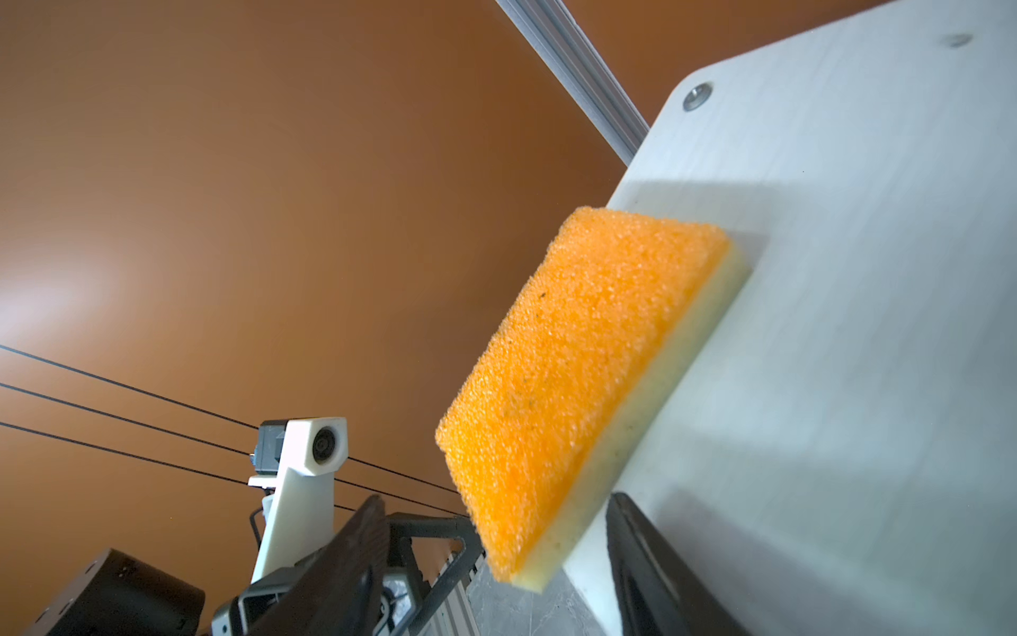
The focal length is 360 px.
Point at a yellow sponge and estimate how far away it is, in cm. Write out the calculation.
Pixel: (623, 301)
Opposite edges: (477, 529), (674, 221)
Size in the image = √((674 - 477)² + (529 - 221)²) = 366 px
Actual size ≈ 11.2 cm
Distance = focal length · actual size / size in the image = 360 · 11.2 / 366 = 11.0 cm
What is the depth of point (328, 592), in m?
0.064
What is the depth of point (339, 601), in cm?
6.7
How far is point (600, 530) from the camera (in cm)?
10.8
